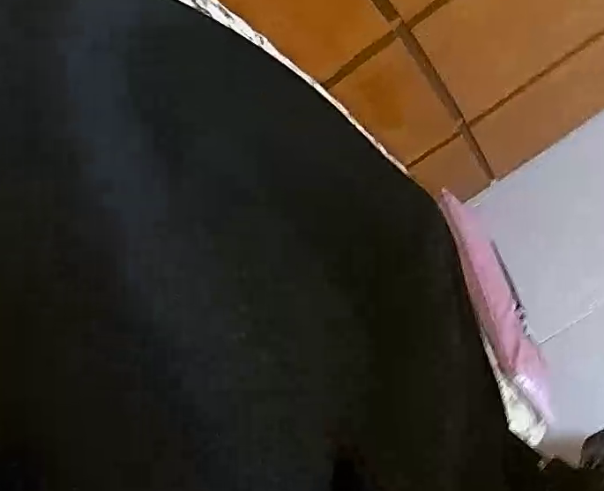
- Please estimate how far the spot at pixel (55,236) lies from the spot at pixel (373,122).
A: 167cm B: 342cm C: 39cm D: 81cm
- D
- farther from camera: the spot at pixel (373,122) or the spot at pixel (130,416)?
A: the spot at pixel (130,416) B: the spot at pixel (373,122)
- B
- Can you tell how far the spot at pixel (588,294) is from the camera?
A: 35cm B: 20cm C: 113cm D: 63cm
- C
- Okay, how far behind the spot at pixel (55,236) does the spot at pixel (391,57) sit?
A: 65cm B: 39cm
- A
- Taking depth into account, what's the distance between the spot at pixel (130,416) and the spot at pixel (518,478)?
A: 45cm B: 24cm
- B
- The spot at pixel (139,379) and the spot at pixel (518,478): which of them is farther from the lens?
A: the spot at pixel (518,478) B: the spot at pixel (139,379)
- A
- The spot at pixel (391,57) to the spot at pixel (588,294), how far?
A: 15cm B: 34cm C: 74cm D: 162cm
- C
